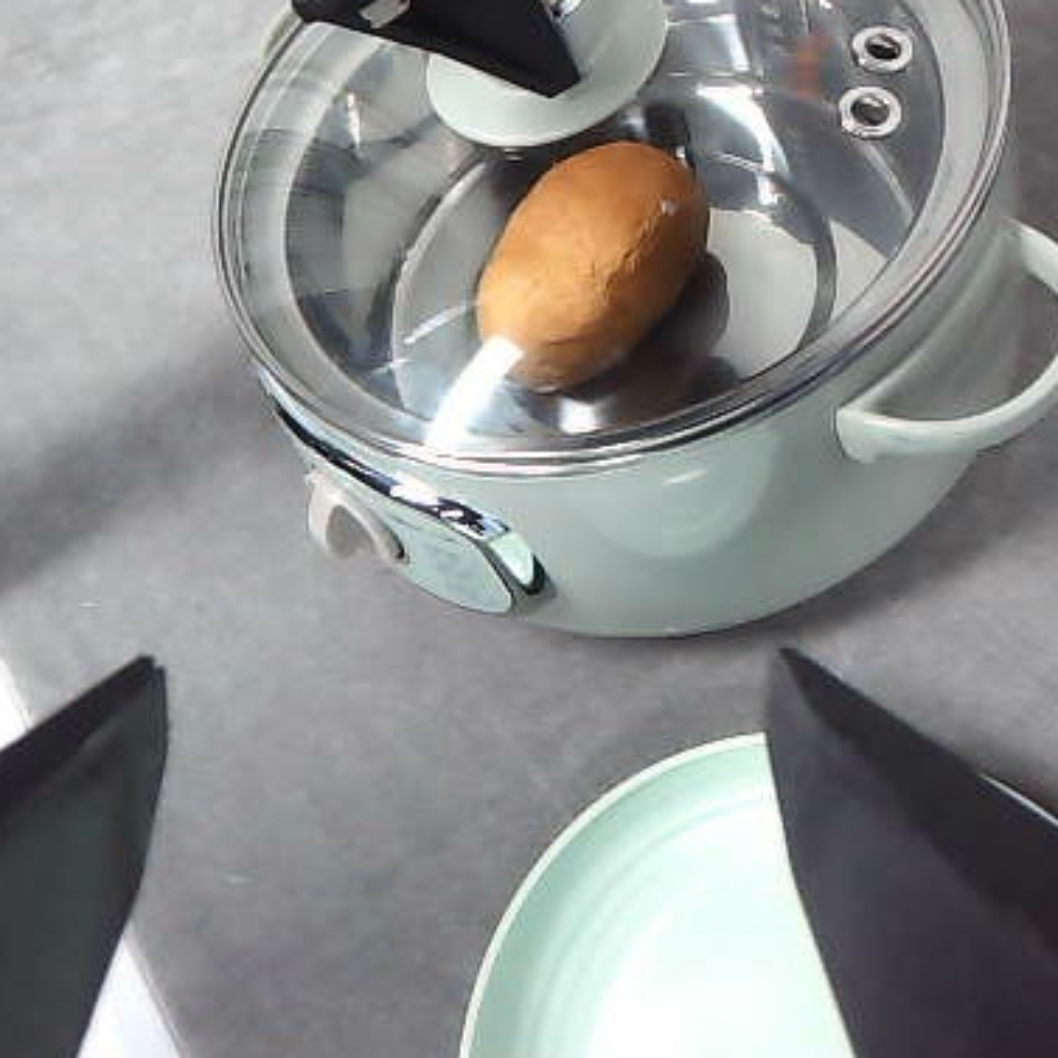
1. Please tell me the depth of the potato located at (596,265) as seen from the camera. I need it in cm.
Around 40cm.
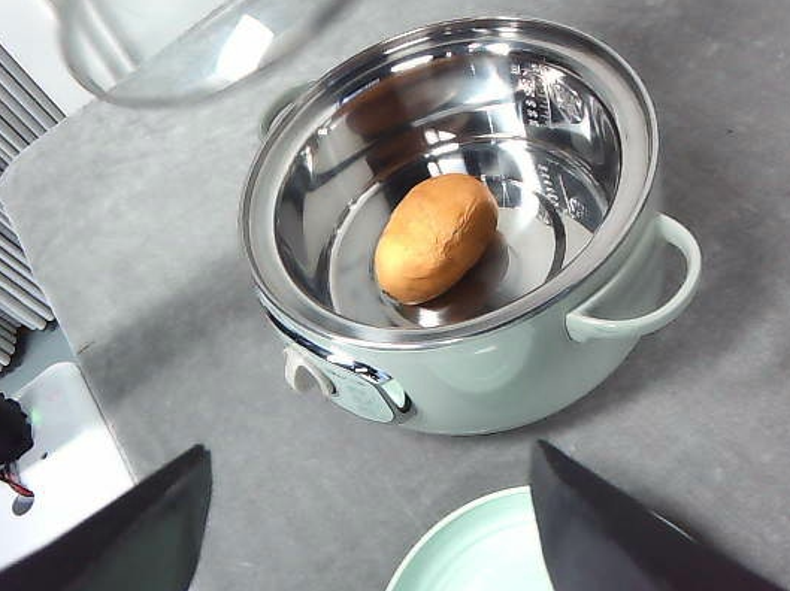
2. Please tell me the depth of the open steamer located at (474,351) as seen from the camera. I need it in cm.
Around 33cm.
